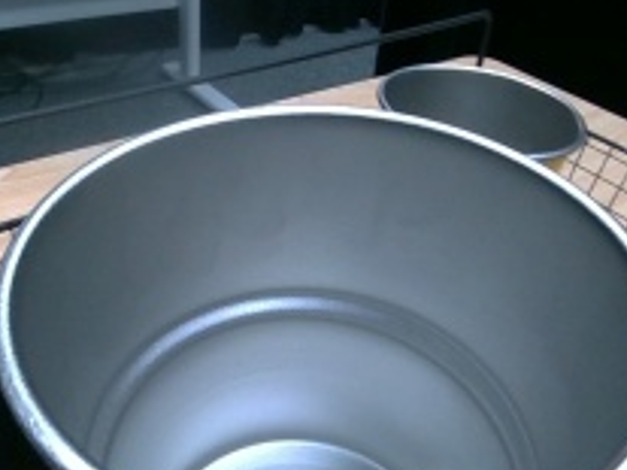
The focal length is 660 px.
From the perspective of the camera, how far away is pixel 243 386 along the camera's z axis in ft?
0.388

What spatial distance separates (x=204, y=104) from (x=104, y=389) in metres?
1.838

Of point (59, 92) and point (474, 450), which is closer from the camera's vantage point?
point (474, 450)

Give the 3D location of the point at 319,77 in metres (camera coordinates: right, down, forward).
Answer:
(0.013, -0.512, 2.193)

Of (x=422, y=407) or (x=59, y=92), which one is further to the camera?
(x=59, y=92)

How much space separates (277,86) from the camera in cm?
209.5

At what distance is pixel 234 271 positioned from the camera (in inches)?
4.33

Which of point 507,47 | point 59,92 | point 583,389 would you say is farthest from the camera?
point 59,92

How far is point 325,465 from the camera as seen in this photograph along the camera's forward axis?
120 millimetres

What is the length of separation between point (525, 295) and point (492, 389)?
0.054 ft

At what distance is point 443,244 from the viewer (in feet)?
0.346

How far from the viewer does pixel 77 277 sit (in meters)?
0.086

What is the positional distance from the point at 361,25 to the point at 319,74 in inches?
21.06

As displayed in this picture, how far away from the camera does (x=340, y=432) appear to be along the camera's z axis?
0.401 ft

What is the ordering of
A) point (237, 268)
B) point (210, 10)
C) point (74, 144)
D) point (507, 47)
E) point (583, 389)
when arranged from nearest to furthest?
1. point (583, 389)
2. point (237, 268)
3. point (507, 47)
4. point (74, 144)
5. point (210, 10)

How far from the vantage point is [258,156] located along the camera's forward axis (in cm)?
10.2

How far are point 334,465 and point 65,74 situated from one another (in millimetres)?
2088

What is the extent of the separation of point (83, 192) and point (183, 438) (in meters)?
0.049

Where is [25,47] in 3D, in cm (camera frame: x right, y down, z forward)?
(-89.5, -58.4, 199.0)

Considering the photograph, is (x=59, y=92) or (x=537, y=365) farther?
(x=59, y=92)

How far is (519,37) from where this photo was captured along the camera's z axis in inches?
51.33

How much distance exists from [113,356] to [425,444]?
0.056 m

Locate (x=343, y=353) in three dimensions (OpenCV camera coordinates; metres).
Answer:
(0.005, 0.021, 0.119)
